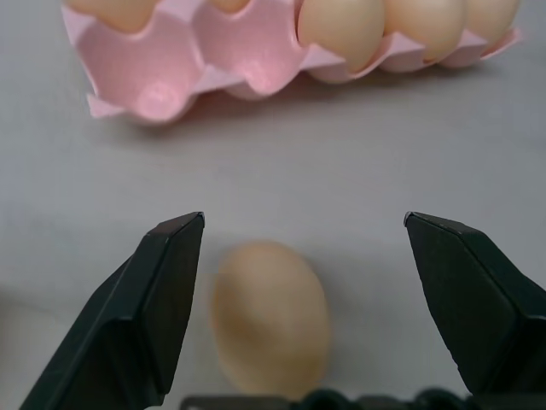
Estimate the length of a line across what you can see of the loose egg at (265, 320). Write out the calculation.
Physical span ≈ 3.7 cm
Endpoints: (210, 320), (328, 320)
Apparent span = 328 - 210 = 118 px
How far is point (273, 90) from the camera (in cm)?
14.4
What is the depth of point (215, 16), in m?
0.147
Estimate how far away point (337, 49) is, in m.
0.144
